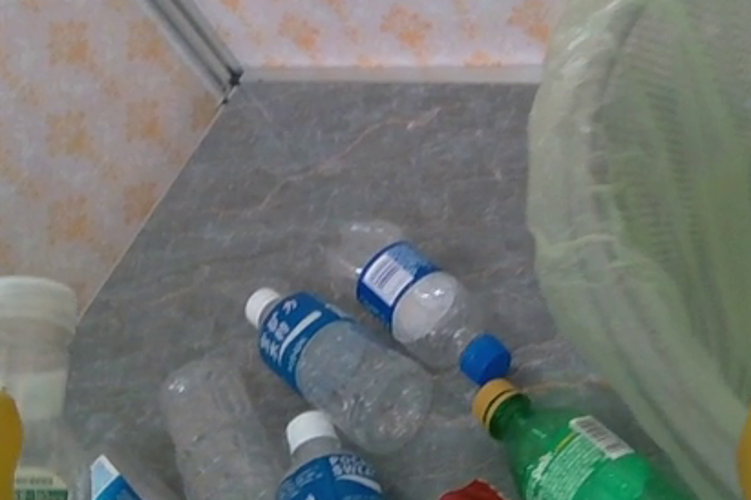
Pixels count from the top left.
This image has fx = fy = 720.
Stitching this image onto the right end of a panorama, would the green bottle at pixel (598, 495) sit nearer the stitch line than the far edge?
[1] yes [2] no
2
If something is placed just right of the labelled bottle at pixel (370, 389) in the picture, is it on the side of the labelled bottle at pixel (370, 389) that faces the green bottle at pixel (598, 495)?
[1] no [2] yes
2
